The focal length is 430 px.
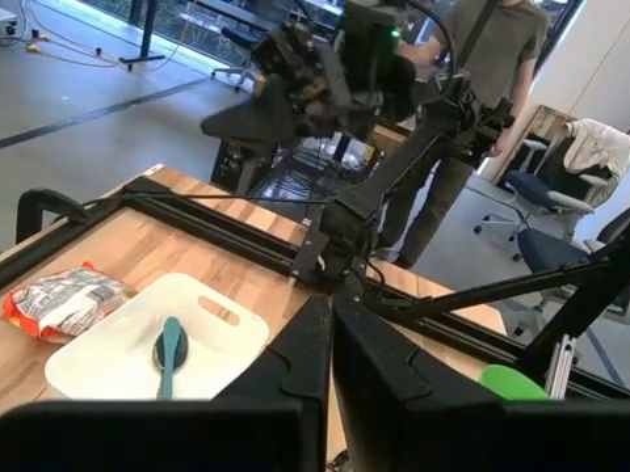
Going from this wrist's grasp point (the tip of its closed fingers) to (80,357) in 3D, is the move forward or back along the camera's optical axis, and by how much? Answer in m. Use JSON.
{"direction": "forward", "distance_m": 0.262}

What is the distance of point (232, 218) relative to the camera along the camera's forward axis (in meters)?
0.770

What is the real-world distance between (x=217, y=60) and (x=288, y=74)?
4.779m

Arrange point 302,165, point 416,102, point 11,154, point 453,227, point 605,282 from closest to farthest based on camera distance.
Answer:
point 416,102
point 605,282
point 11,154
point 302,165
point 453,227

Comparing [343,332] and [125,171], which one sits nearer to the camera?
[343,332]

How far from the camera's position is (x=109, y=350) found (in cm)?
43.1

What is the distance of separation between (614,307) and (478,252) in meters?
1.175

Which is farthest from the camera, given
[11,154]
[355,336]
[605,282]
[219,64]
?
[219,64]

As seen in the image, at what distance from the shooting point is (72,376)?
1.128 feet

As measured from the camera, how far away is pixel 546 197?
3183 mm

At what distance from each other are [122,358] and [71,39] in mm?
4672

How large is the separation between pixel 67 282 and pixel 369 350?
484 mm

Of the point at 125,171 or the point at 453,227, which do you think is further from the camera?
the point at 453,227

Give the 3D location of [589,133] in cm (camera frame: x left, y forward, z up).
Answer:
(-216.9, 343.9, 81.3)

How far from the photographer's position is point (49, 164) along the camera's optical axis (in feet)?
7.582

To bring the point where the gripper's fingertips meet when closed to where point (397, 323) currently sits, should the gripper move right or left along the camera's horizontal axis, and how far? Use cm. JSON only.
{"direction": "right", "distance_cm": 13.1}

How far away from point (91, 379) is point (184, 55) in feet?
16.503

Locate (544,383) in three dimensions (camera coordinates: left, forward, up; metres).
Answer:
(-0.354, 0.668, -0.229)

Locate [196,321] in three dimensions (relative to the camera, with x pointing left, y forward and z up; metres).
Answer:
(0.143, 0.504, -0.103)

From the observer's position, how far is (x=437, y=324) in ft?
2.374

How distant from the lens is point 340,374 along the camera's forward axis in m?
0.090

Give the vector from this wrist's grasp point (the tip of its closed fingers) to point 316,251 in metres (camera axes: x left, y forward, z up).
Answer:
(0.003, 0.634, -0.006)

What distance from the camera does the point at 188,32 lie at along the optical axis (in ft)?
15.269

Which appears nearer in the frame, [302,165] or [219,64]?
[302,165]

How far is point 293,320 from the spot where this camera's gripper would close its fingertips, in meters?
0.023

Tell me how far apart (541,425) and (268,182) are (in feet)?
8.669

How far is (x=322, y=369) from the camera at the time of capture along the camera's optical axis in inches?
2.62
